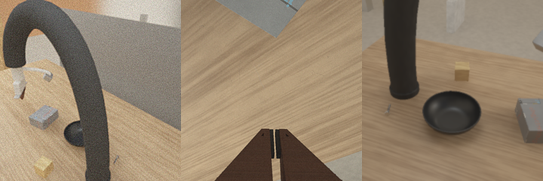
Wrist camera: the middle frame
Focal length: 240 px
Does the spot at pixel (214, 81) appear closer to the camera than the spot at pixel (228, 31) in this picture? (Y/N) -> N
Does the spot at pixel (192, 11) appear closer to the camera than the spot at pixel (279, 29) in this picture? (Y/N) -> N
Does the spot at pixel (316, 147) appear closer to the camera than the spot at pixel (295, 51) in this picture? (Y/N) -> N
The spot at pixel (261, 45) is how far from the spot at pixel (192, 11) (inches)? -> The segment joining the spot at pixel (192, 11) and the spot at pixel (261, 45) has a length of 3.2 inches.
